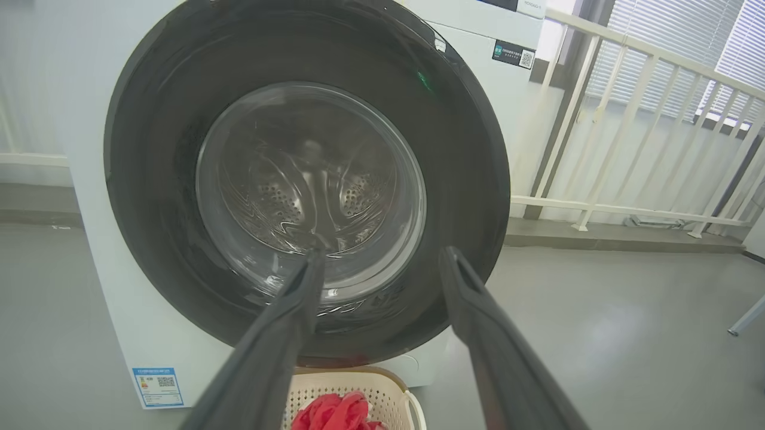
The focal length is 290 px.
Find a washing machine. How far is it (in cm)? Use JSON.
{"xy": [282, 127], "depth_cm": 39.3}
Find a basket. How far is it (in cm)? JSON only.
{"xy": [389, 396], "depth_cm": 51.8}
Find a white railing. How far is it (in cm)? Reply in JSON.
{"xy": [588, 205], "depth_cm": 166.2}
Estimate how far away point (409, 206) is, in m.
0.443
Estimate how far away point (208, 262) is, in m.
0.404
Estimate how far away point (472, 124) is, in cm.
32.2
